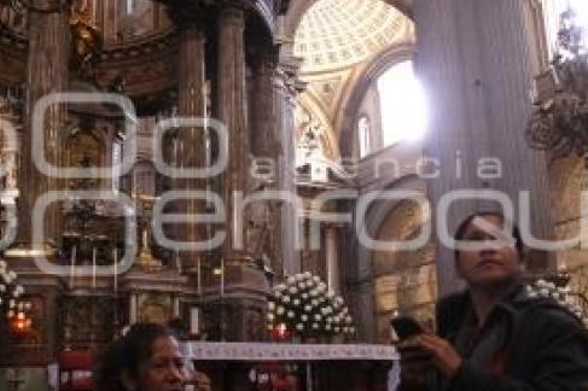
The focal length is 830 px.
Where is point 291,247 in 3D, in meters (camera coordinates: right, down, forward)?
(-0.05, 1.06, 16.80)

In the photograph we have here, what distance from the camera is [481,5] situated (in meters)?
10.7

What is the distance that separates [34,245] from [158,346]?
25.3ft

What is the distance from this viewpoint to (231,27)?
11.7 m

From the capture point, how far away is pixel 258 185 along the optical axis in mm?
11798

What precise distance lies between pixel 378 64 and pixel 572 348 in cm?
2540

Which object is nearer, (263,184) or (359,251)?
(263,184)

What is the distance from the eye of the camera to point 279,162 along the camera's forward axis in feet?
48.1

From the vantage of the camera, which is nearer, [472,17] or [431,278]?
[472,17]

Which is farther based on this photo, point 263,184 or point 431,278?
point 431,278

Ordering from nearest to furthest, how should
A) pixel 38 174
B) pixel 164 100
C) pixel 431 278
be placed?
1. pixel 38 174
2. pixel 164 100
3. pixel 431 278

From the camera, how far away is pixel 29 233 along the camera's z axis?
9292mm

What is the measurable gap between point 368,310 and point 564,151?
15.7 metres

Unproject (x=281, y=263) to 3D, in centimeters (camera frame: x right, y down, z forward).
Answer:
(-23, 126, 1543)

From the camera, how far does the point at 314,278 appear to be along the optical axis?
31.1ft

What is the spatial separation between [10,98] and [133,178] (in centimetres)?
364

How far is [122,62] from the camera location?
14.0m

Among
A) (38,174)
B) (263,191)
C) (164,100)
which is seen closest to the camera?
(38,174)

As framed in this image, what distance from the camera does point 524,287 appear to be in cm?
190

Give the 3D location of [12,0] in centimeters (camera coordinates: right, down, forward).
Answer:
(-260, -181, 762)

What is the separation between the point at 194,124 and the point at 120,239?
186 cm

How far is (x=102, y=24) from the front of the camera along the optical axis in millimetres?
15002

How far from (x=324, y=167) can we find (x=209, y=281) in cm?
1609
